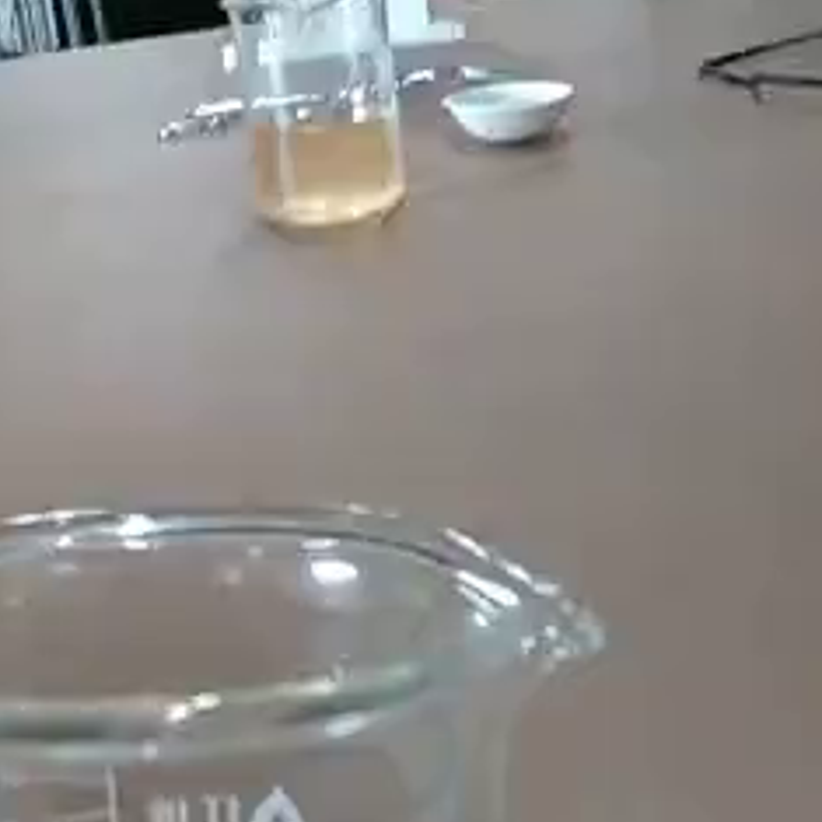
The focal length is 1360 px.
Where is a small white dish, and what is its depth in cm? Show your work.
Position in the image: (512, 113)
Edge pixels: (452, 113), (564, 113)
Apparent size = 564 - 452 = 112 px
Actual size ≈ 5.8 cm
Distance from the camera = focal length · actual size / apparent size = 1360 · 5.8 / 112 = 70.4 cm
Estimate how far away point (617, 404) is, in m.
0.365
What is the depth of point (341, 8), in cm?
59.9
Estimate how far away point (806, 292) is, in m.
0.431
